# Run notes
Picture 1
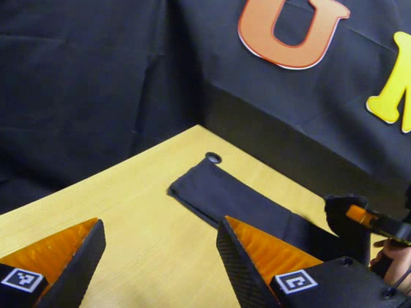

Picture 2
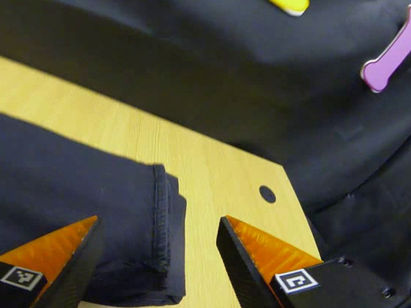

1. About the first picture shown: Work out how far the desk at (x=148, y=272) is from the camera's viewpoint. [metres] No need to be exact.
~0.17 metres
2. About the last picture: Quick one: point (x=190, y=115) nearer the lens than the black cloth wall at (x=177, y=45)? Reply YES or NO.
NO
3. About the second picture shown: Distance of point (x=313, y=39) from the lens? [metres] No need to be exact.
~0.33 metres
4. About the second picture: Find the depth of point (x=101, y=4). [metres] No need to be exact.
~0.25 metres
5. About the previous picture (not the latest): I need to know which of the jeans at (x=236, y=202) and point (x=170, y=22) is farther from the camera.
point (x=170, y=22)
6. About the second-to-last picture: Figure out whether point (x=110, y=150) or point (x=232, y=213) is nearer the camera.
point (x=232, y=213)
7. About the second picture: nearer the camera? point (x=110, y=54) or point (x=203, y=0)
point (x=203, y=0)
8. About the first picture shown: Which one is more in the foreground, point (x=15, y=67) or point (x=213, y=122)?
point (x=15, y=67)
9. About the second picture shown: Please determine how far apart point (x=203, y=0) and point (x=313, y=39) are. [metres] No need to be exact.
~0.20 metres
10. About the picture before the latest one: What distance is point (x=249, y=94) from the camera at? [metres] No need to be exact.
~0.35 metres
